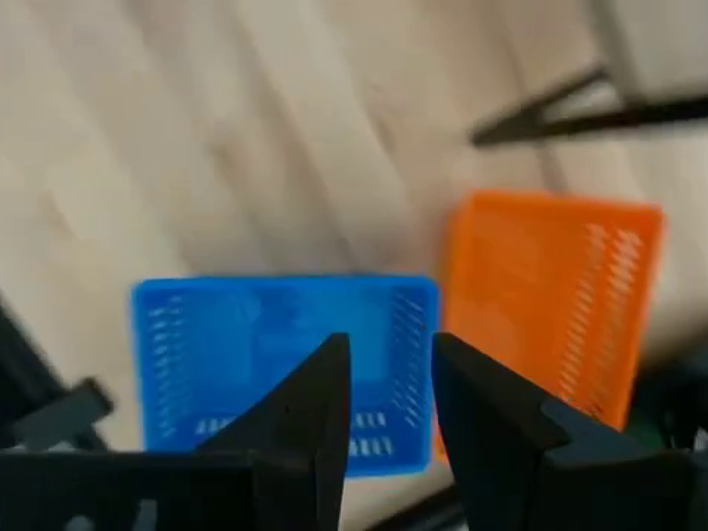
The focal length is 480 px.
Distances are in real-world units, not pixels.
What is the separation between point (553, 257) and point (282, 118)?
0.627ft

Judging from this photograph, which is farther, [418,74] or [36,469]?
[418,74]

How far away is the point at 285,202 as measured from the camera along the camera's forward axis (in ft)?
0.93

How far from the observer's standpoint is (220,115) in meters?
0.27

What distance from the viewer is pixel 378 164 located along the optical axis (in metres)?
0.29

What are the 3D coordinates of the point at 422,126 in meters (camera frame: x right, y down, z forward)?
(0.041, -0.083, 0.285)

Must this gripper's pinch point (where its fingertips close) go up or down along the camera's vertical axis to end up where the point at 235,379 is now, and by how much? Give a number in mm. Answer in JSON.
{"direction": "down", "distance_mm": 52}

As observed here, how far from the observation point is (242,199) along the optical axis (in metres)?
0.28

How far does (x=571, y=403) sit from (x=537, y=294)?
0.08 meters

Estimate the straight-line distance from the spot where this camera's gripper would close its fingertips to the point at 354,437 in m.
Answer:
0.19

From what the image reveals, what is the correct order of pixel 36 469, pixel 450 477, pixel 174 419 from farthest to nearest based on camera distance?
pixel 450 477
pixel 174 419
pixel 36 469

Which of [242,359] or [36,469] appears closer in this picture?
[36,469]

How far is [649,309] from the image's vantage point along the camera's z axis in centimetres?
32.6

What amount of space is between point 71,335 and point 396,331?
0.645 ft

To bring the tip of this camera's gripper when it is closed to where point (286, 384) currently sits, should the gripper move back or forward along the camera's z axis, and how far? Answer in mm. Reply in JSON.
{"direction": "back", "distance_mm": 31}

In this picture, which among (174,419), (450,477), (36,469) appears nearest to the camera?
(36,469)

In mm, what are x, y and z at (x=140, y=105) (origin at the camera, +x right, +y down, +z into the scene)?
(-119, -89, 264)

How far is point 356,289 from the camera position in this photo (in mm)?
298

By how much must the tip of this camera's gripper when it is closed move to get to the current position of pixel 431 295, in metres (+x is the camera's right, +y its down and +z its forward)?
(0.029, -0.004, 0.135)

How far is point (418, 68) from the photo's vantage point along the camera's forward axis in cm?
27.8

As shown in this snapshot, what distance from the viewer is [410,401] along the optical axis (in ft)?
0.92

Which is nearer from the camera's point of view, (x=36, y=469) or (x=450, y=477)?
(x=36, y=469)

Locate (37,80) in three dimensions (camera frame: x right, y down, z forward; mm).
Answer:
(-171, -100, 256)

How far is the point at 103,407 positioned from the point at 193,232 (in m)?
0.12

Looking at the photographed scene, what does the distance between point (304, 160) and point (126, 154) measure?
101 millimetres

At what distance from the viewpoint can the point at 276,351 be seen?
299 millimetres
